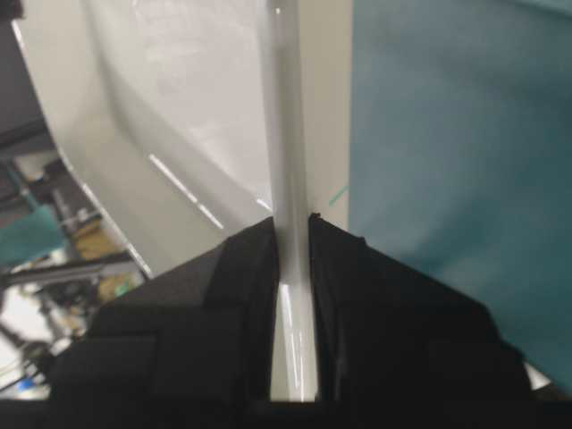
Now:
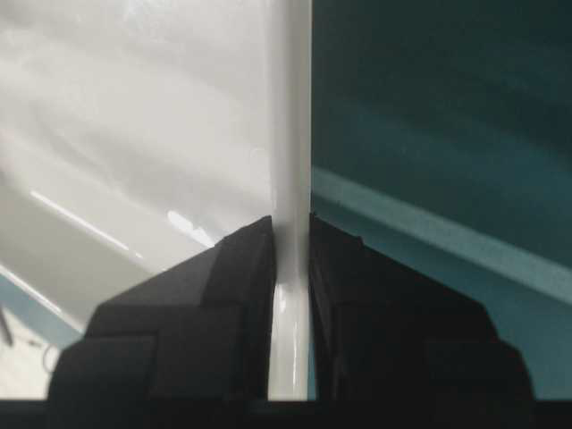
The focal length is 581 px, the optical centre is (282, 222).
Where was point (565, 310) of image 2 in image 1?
out of view
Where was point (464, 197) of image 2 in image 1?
out of view
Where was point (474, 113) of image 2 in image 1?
out of view
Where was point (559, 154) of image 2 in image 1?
out of view
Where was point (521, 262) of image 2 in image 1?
out of view
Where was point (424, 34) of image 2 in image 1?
out of view
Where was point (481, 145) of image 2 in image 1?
out of view
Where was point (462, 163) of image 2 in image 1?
out of view
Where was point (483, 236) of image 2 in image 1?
out of view
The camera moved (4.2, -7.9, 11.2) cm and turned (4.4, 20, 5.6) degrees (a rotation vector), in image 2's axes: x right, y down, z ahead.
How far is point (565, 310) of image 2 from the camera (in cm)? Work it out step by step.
Match in image 1: out of view, so can't triangulate
Depth by eye: about 18.7 cm
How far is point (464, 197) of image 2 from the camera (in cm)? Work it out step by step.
Match in image 1: out of view, so can't triangulate
Depth by eye: about 18.9 cm
